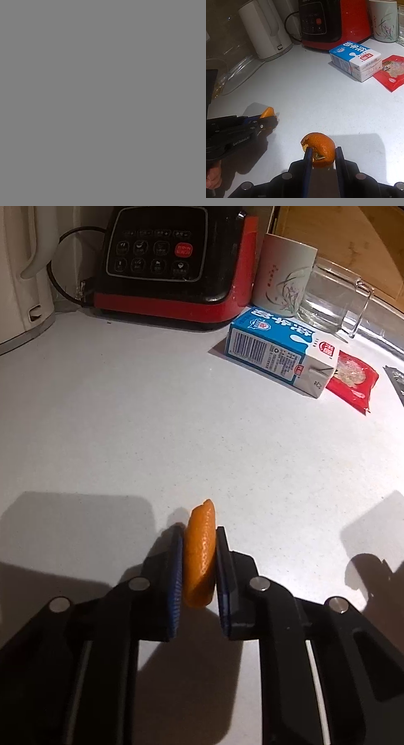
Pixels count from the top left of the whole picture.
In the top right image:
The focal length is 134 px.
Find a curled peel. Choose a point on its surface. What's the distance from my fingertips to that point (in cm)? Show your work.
Where the fingertips would meet: at (324, 155), depth ≈ 12.9 cm
Curled peel: at (321, 149), depth ≈ 12.3 cm
Ahead = object depth - fingertip depth = 12.3 - 12.9 = -0.6 cm
Right of the fingertips ≈ -0.3 cm
Down from the fingertips ≈ -0.7 cm
Distance = √(ahead² + right² + down²) = √((-0.6)² + (-0.3)² + (-0.7)²) = 1.0 cm
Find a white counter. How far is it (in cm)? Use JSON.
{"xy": [301, 88], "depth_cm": 28.5}
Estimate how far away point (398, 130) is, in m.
0.174
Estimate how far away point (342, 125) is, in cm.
20.3
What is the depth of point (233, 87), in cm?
41.1
